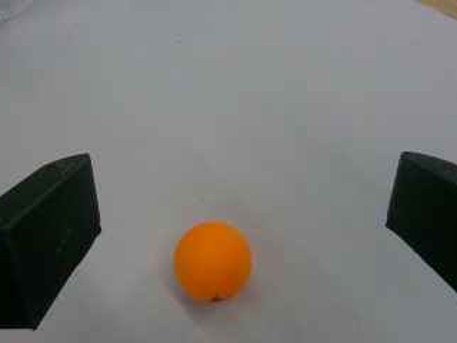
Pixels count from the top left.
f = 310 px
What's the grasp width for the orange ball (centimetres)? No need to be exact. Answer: approximately 4 centimeters
